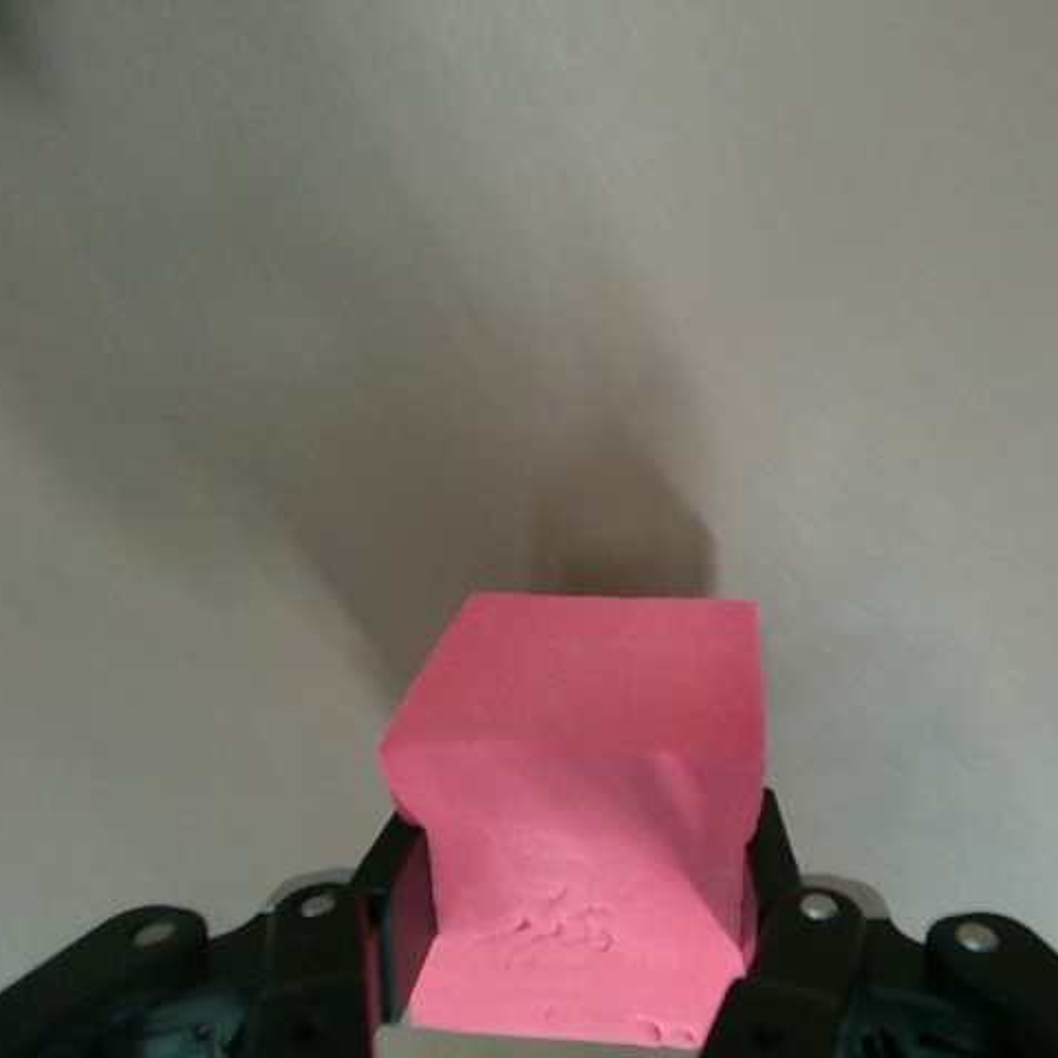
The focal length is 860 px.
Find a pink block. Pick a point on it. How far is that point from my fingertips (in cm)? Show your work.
Where the fingertips would meet: pixel (590, 861), depth ≈ 16.4 cm
Pink block: pixel (576, 739), depth ≈ 13.1 cm
Ahead = object depth - fingertip depth = 13.1 - 16.4 = -3.3 cm
Right of the fingertips ≈ 0.0 cm
Down from the fingertips ≈ -3.2 cm
Distance = √(ahead² + right² + down²) = √((-3.3)² + 0.0² + (-3.2)²) = 4.6 cm
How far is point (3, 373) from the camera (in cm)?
18.3
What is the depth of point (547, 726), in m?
0.133
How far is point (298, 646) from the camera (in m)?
0.204
